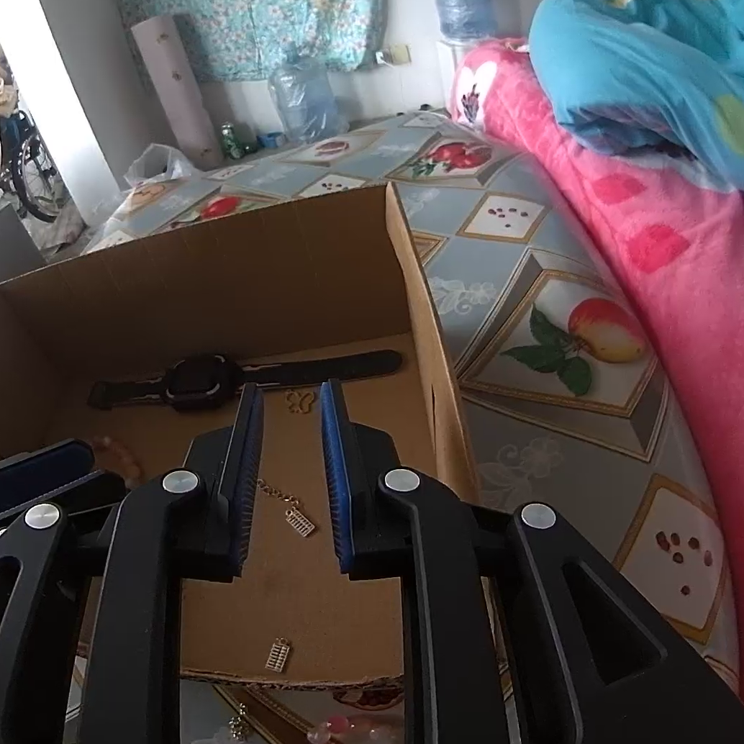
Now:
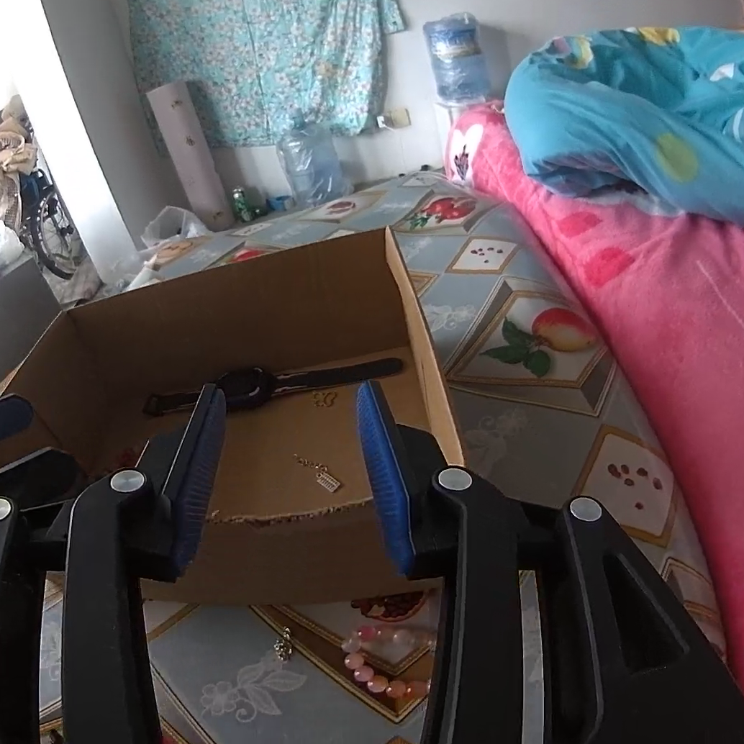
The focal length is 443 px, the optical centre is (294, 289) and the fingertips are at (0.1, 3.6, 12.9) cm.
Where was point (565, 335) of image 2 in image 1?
[611, 339]
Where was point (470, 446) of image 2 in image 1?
[487, 485]
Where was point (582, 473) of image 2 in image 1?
[625, 541]
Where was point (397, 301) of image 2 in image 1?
[397, 274]
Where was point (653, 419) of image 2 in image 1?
[708, 464]
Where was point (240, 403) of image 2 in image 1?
[196, 403]
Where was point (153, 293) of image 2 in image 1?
[103, 260]
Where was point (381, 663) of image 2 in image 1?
out of view
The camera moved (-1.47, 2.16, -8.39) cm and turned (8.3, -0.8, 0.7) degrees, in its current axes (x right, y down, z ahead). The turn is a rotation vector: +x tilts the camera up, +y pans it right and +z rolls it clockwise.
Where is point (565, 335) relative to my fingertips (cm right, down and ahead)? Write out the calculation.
Match in image 1: (611, 339)
Lens distortion: noticeable, but triangulation still works here
Corrected for the turn = (611, 339) rotated by (-8.3, 0.8, -0.7) degrees = (630, 402)
Disparity in y = 402 - 335 = 67 px
Pixels from centre = 402 - 289 = 113 px
Depth = (focal length * move down - pixels from centre * move ahead) / disparity = (443 * 2.16 - 113 * (-8.39)) / 67 = (956.88 - (-948.07)) / 67 = 1904.95 / 67 = 28.4 cm
Right of the camera ≈ 20.2 cm
Down from the camera ≈ 3.4 cm
From the fingertips = (right, down, depth) - fingertips = (20.2, 3.4, 28.4) - (0.1, 3.6, 12.9) = (20.1, -0.2, 15.5) cm
Would closing now pinch that exact spot? no
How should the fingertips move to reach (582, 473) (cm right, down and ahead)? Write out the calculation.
Match in image 1: (625, 541)
Lens distortion: too large to triangulate
Estimated depth ≈ 19.2 cm
Right of the camera ≈ 15.9 cm
Down from the camera ≈ 10.2 cm
From the fingertips = (right, down, depth) - fingertips = (15.9, 10.2, 19.2) - (0.1, 3.6, 12.9) = (15.8, 6.6, 6.3) cm
Would closing now pinch that exact spot? no
